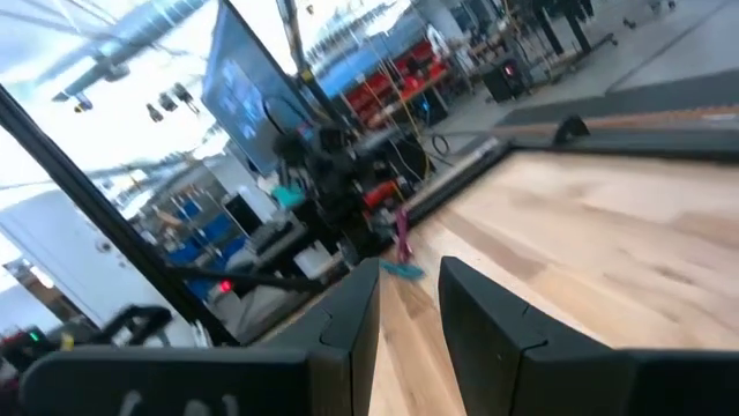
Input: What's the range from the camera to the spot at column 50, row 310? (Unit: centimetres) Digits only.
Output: 349.2
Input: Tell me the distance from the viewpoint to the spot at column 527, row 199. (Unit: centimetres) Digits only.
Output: 56.4
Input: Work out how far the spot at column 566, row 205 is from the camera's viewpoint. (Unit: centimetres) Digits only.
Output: 48.3
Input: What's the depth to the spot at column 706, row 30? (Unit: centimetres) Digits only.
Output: 284.1
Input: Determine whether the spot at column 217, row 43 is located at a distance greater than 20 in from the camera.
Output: Yes.
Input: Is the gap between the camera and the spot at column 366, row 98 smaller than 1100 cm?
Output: Yes.
